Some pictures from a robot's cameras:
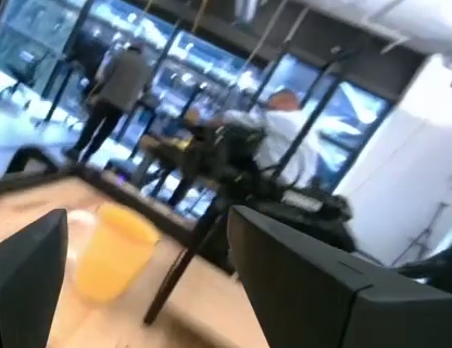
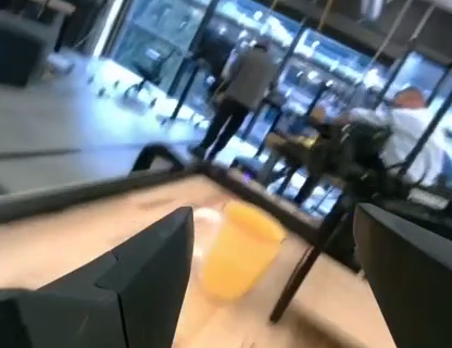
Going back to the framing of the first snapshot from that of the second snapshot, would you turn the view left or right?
right
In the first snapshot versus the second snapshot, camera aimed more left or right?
right
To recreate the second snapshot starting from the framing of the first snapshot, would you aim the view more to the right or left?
left
